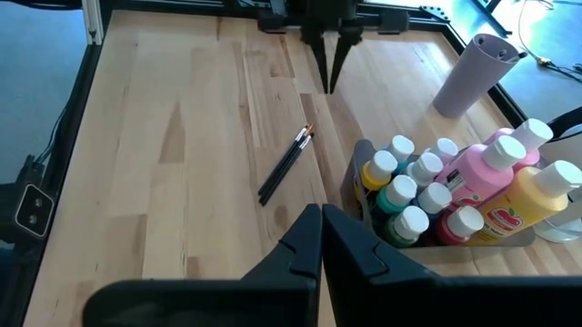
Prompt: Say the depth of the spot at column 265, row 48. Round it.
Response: The distance between the lens and the spot at column 265, row 48 is 0.55 metres.

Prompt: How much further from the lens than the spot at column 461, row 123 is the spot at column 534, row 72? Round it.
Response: How much farther the spot at column 534, row 72 is than the spot at column 461, row 123 from the camera: 1.86 metres.

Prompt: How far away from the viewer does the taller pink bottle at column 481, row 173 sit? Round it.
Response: The range from the camera to the taller pink bottle at column 481, row 173 is 0.28 metres.

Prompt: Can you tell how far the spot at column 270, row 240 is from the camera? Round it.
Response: The distance between the camera and the spot at column 270, row 240 comes out to 0.35 metres.

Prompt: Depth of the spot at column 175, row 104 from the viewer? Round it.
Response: The photo places the spot at column 175, row 104 at a depth of 0.44 metres.

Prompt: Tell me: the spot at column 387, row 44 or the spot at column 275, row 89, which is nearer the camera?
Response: Weighing the spot at column 387, row 44 against the spot at column 275, row 89 for camera distance, the nearer is the spot at column 275, row 89.

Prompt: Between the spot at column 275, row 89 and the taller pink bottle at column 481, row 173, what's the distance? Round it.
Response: The Euclidean distance from the spot at column 275, row 89 to the taller pink bottle at column 481, row 173 measures 0.33 metres.

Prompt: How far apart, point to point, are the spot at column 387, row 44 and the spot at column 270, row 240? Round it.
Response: The 3D distance between the spot at column 387, row 44 and the spot at column 270, row 240 comes to 0.51 metres.

